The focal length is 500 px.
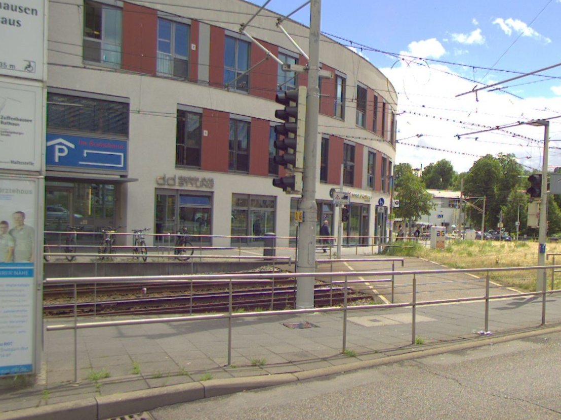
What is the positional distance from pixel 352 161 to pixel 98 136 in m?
17.0

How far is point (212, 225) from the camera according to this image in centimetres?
2536

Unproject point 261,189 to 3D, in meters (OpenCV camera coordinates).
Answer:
(-1.01, -1.06, 27.22)

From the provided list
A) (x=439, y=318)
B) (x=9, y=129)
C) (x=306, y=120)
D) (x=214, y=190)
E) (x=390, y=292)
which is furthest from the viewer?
(x=214, y=190)

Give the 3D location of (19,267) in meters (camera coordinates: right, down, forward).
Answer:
(-2.24, 0.48, 4.39)

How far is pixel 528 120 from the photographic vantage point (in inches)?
457

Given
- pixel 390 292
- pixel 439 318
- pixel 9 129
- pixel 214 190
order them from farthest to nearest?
pixel 214 190 > pixel 390 292 > pixel 439 318 > pixel 9 129

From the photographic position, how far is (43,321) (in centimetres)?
718

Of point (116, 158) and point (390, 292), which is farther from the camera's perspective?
point (116, 158)

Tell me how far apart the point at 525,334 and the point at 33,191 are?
6472mm

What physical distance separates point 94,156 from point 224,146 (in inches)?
245

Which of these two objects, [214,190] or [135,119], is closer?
[135,119]

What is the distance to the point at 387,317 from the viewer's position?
27.4ft

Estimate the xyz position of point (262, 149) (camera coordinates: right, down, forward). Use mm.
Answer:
(-949, -3134, 27197)

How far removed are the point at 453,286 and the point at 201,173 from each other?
50.9ft

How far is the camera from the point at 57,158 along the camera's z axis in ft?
71.4

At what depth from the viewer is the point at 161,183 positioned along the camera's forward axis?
78.8 feet

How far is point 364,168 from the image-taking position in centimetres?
3545

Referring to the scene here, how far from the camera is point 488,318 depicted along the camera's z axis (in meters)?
8.12

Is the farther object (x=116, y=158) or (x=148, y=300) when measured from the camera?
(x=116, y=158)

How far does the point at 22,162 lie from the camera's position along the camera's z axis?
4.38 m

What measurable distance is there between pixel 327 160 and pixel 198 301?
857 inches

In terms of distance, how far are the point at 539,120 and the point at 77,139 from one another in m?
18.3
